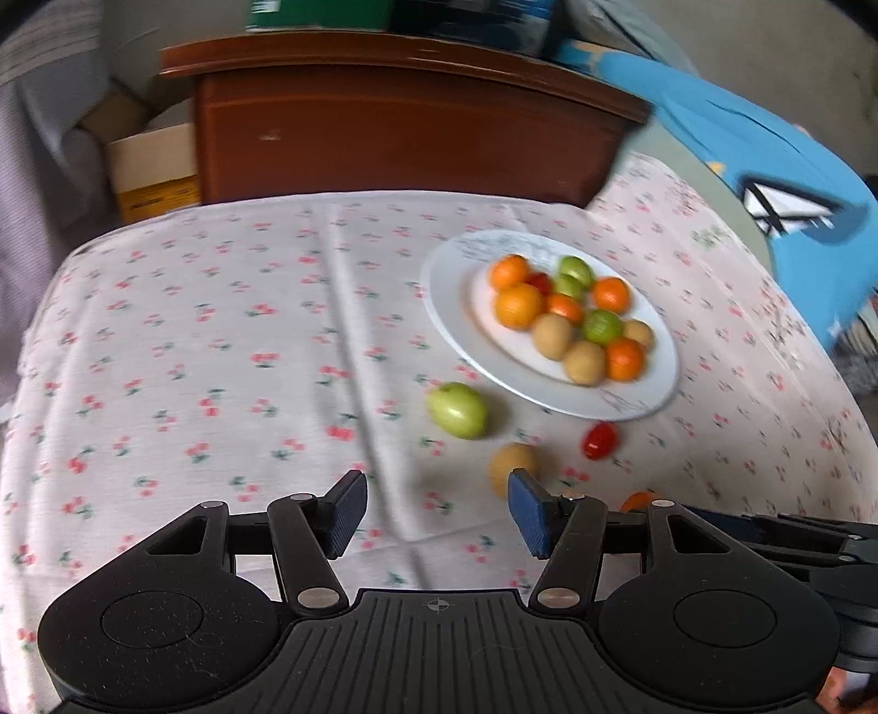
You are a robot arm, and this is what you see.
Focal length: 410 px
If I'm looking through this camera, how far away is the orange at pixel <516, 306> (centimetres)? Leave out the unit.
25.9
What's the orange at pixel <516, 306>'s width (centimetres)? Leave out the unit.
2.9
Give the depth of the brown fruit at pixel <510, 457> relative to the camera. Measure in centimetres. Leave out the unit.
19.1
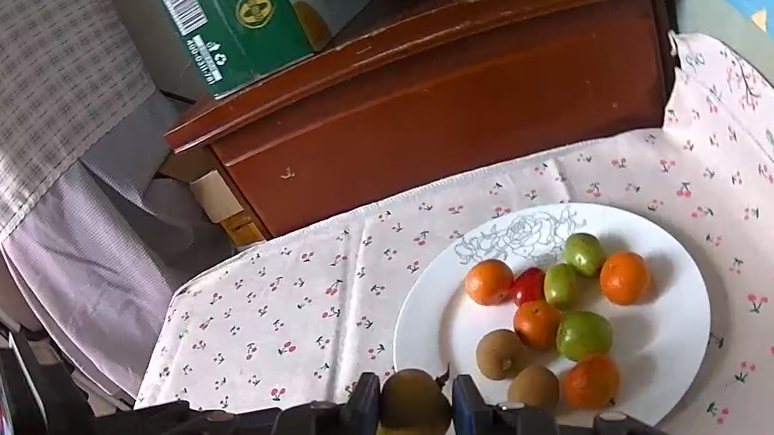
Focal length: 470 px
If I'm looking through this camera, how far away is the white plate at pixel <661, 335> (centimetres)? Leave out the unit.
24.6
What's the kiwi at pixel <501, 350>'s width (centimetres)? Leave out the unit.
2.8
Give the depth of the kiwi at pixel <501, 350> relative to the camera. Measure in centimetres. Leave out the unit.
26.2
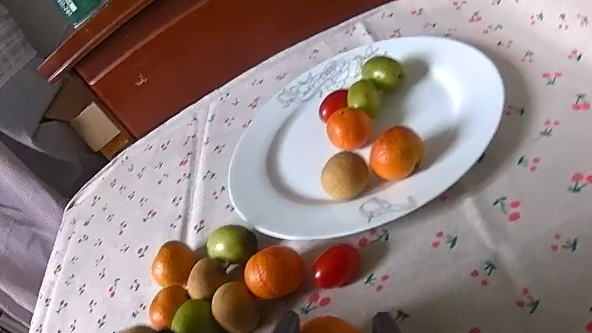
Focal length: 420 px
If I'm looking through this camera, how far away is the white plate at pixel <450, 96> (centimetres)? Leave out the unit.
26.6
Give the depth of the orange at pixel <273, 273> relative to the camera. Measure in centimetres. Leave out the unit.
21.5
